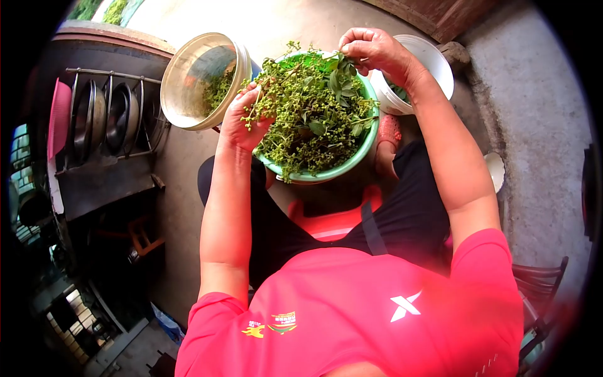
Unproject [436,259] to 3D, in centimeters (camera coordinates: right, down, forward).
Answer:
(28.3, 14.3, 31.9)

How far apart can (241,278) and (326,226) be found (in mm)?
321

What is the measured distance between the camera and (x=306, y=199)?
831 mm

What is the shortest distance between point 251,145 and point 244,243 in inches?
6.57

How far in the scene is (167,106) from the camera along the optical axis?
452mm

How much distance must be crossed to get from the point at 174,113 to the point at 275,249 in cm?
51.9

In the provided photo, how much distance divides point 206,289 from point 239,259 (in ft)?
0.261

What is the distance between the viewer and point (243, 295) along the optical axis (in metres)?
0.264

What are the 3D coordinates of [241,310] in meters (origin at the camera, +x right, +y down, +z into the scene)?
(-0.087, 0.167, 0.224)

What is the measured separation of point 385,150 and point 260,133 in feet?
1.569

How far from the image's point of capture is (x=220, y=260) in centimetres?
28.6

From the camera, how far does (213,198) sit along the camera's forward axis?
296mm

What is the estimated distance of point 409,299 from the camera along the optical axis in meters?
0.174

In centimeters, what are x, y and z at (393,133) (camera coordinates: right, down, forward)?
(33.6, -21.9, 64.3)

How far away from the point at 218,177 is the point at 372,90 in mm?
393

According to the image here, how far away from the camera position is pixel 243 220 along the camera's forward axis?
0.307 metres

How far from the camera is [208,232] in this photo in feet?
0.964

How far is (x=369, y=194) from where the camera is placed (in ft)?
2.325
